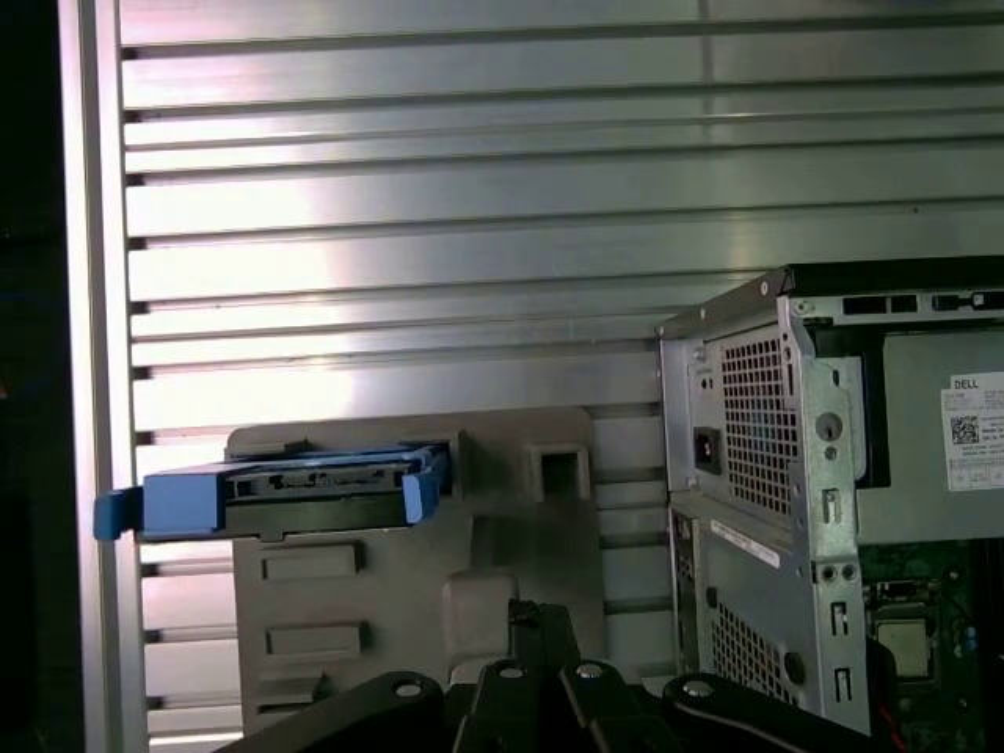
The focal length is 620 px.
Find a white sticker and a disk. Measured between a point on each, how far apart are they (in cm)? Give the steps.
White sticker: pixel (973, 432), depth ≈ 22.5 cm
Disk: pixel (322, 488), depth ≈ 22.3 cm
Offset in the image plane ≈ 23.8 cm
Depth offset = 22.5 − 22.3 = 0.2 cm
Total distance = √(offset in the image plane² + depth offset²) = √(23.8² + 0.2²) = 23.8 cm
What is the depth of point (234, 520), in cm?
22.2
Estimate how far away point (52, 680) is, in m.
1.167
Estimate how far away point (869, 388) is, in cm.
21.2
